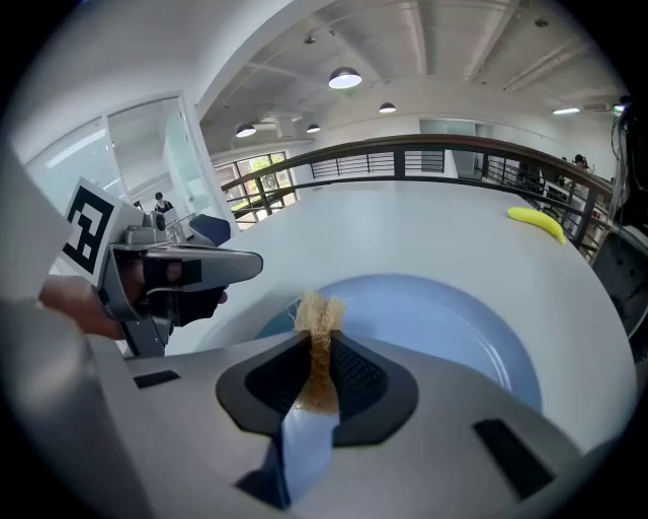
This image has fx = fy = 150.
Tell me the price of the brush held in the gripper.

I can't tell the brush's price from the photo.

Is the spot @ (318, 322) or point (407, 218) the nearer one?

spot @ (318, 322)

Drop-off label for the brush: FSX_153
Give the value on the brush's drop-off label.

FSX_153

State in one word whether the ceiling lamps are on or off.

On

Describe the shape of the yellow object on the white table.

It is long and slightly curved, like a banana.

